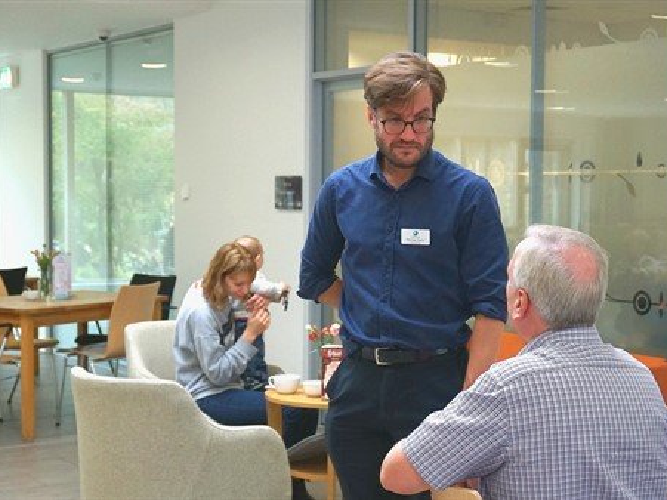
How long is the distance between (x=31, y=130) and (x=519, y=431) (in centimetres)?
1063

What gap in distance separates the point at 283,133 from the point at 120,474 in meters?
4.57

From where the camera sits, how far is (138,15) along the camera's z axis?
936 centimetres

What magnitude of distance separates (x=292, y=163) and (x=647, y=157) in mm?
2946

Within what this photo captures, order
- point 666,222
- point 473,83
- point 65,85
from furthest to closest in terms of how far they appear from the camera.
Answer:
point 65,85 → point 473,83 → point 666,222

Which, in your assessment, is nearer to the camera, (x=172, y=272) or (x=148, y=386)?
(x=148, y=386)

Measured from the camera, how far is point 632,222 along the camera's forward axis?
605cm

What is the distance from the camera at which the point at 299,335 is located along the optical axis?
27.2 feet

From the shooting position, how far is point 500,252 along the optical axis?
2.75 metres

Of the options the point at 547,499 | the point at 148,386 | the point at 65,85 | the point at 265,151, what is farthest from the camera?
the point at 65,85

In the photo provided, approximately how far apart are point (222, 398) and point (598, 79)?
261 centimetres

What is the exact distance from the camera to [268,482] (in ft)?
14.1

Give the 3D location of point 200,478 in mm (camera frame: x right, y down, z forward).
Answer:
(-456, 783, 4130)

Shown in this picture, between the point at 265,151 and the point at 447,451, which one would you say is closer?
the point at 447,451

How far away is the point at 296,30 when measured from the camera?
26.8 feet

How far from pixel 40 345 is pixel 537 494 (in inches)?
252

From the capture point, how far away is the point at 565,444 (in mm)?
2074

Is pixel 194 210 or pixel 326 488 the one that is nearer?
pixel 326 488

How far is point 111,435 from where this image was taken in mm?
4012

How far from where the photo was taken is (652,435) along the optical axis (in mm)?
2133

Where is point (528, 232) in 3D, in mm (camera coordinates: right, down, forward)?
(370, -32, 2279)

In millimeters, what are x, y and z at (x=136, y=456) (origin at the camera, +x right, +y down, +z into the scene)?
(-656, 688, 4023)

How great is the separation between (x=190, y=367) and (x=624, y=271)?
7.60ft
